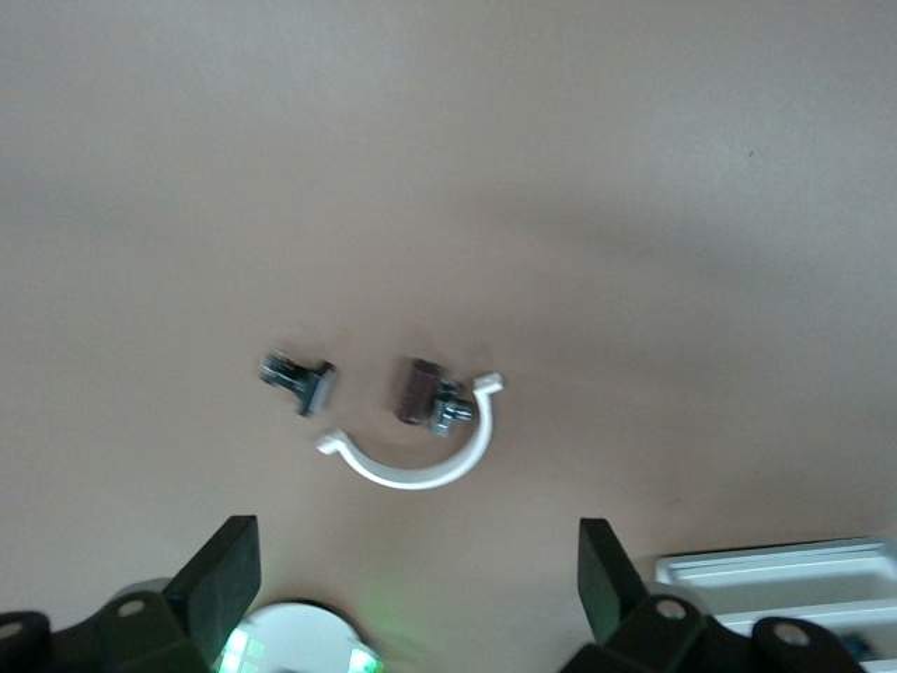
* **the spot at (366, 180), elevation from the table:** 0 millimetres
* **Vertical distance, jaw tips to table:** 372 millimetres
